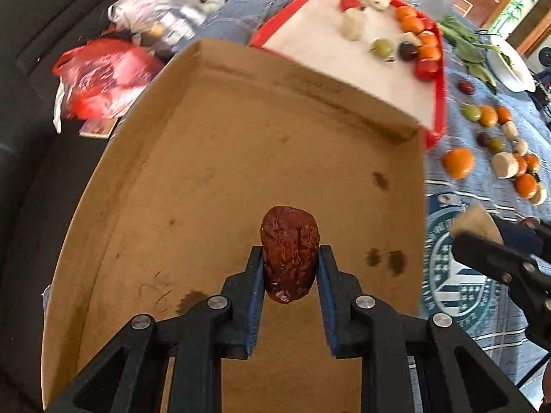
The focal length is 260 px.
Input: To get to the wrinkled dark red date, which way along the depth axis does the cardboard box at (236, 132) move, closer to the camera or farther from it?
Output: closer
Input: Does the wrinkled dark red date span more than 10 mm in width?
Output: yes
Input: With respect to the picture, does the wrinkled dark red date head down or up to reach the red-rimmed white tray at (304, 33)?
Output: up
